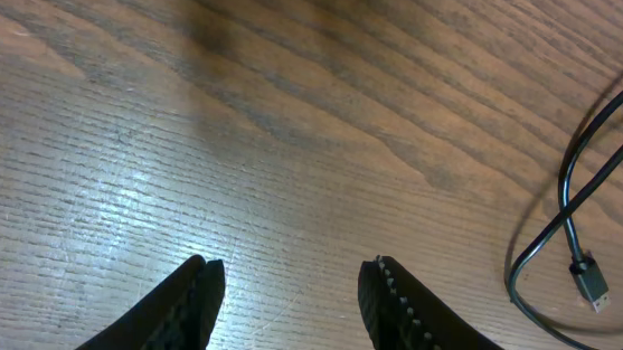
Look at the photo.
1. how much further does the gripper need to advance to be level with the small plug
Reply in plain English.
To be level with the small plug, the gripper must still advance 98 mm.
2. The small plug, left or right of the fingertips, and how much? Reply in plain English.
In the left-right direction, the small plug is displaced from the claw by 186 mm right.
